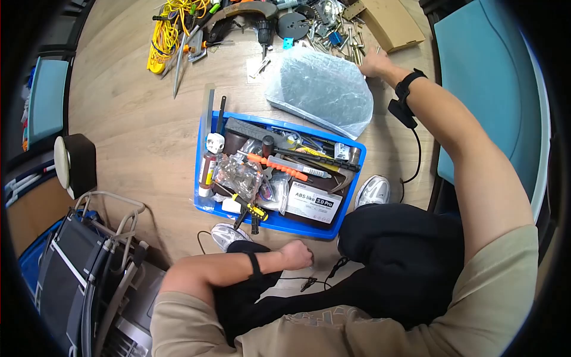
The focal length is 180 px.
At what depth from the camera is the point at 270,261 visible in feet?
1.39

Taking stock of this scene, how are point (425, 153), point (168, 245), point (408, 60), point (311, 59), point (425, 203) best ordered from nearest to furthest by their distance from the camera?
point (311, 59), point (408, 60), point (425, 153), point (425, 203), point (168, 245)

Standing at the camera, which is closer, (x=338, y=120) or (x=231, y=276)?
(x=231, y=276)

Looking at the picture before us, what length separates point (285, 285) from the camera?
70.7 centimetres

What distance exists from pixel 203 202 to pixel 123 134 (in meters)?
0.51

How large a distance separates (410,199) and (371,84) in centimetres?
42.4

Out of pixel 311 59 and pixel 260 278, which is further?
pixel 260 278

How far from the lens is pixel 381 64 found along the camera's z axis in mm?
280

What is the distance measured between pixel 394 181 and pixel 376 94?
291 millimetres

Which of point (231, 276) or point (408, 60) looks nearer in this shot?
point (231, 276)

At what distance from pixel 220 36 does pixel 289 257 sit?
675mm

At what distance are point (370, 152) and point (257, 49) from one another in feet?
1.51

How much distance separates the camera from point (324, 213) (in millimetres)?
472

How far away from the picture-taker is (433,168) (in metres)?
0.51

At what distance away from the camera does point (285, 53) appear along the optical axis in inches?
13.56

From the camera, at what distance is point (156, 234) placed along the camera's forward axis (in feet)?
2.23

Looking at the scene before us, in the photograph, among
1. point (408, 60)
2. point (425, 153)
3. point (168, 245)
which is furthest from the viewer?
point (168, 245)

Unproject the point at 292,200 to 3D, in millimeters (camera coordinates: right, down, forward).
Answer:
(24, 52, 464)

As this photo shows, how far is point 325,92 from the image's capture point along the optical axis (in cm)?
38.0

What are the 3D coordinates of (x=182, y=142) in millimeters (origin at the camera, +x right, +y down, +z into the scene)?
(-336, -126, 533)

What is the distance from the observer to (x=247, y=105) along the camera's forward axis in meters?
0.49

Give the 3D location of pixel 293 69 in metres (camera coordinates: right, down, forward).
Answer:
(0.024, -0.249, 0.357)

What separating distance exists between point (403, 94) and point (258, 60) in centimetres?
39.5
